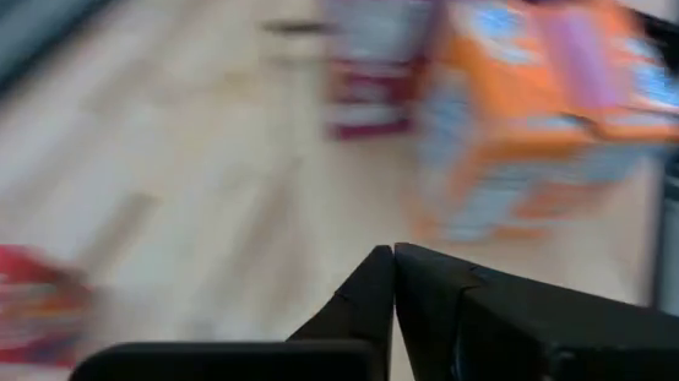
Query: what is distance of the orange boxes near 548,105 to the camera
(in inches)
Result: Roughly 6.2 inches.
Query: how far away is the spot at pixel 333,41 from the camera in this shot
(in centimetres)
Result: Roughly 20.1 centimetres.
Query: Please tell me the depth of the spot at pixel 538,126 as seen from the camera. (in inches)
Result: Roughly 6.1 inches.
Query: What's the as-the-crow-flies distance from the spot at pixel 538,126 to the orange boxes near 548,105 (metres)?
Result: Roughly 0.011 metres.
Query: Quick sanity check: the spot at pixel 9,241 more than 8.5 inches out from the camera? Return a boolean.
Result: True
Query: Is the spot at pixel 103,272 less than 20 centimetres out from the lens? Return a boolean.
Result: False
